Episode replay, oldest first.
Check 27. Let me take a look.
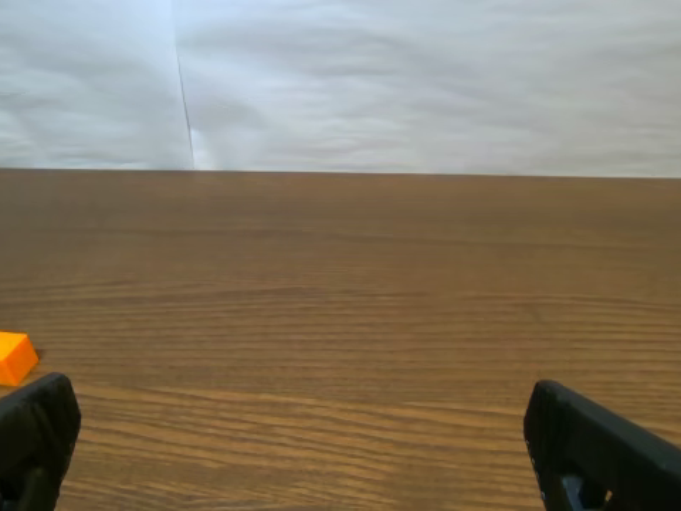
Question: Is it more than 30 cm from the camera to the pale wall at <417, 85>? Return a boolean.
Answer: True

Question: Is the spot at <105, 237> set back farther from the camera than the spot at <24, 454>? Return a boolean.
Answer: True

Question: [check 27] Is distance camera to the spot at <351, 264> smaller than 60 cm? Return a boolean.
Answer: True

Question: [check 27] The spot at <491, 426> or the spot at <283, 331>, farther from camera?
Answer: The spot at <283, 331>

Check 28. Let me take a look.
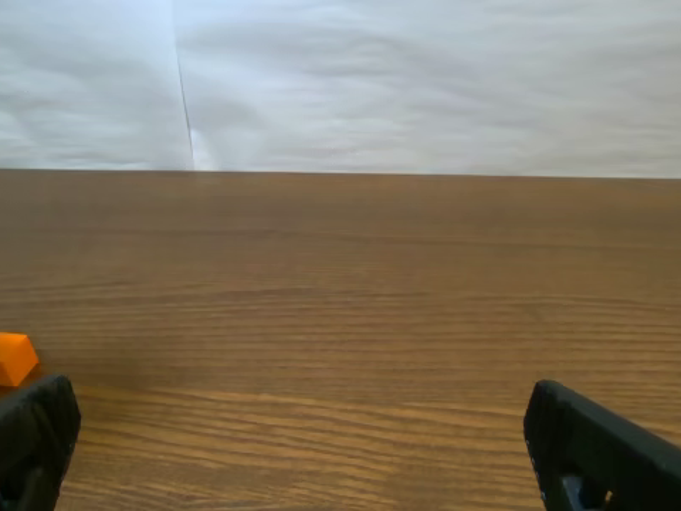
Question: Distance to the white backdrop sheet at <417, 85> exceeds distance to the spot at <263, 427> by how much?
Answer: 27.8 cm

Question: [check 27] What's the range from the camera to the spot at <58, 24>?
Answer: 53.8 cm

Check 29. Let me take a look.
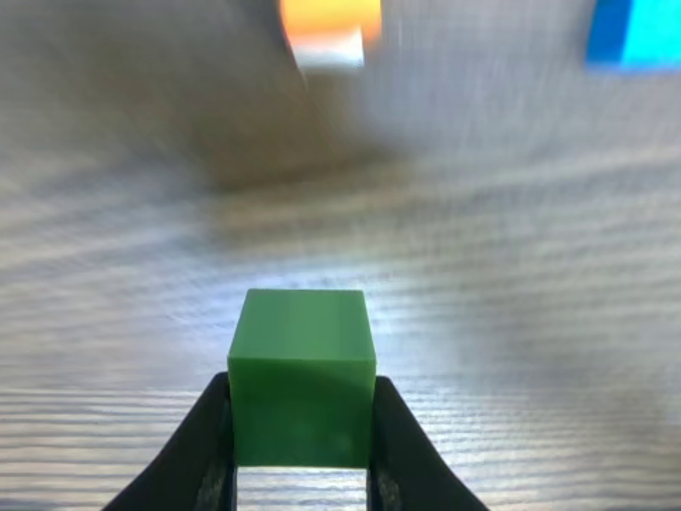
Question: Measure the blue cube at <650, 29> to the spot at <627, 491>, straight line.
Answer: 22.2 cm

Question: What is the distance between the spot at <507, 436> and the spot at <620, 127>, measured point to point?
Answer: 14.9 cm

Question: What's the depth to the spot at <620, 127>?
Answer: 19.2 cm

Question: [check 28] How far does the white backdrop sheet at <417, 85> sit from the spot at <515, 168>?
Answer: 17.0 cm

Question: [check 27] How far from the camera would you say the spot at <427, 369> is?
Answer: 33.4 cm

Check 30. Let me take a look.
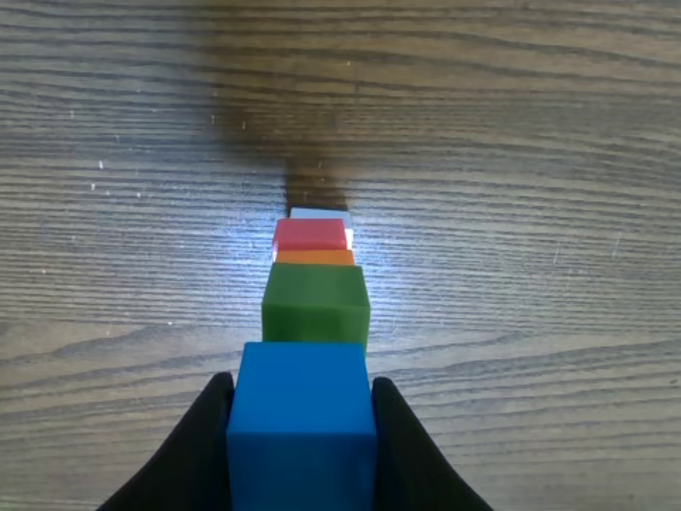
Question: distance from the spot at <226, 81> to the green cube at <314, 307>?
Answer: 11.7 cm

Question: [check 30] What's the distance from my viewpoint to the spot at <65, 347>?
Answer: 22.7 cm

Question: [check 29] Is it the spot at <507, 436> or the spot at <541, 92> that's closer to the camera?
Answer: The spot at <541, 92>

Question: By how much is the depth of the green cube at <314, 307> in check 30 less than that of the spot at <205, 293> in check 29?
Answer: 8.0 cm

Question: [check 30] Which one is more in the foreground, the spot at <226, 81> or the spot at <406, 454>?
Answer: The spot at <406, 454>

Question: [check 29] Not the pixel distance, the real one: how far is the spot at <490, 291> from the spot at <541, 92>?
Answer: 8.3 cm

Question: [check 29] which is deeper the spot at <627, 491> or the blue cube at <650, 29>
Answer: The spot at <627, 491>

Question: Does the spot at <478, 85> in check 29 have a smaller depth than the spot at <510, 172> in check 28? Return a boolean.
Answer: True

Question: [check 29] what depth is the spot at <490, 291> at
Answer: 20.8 cm

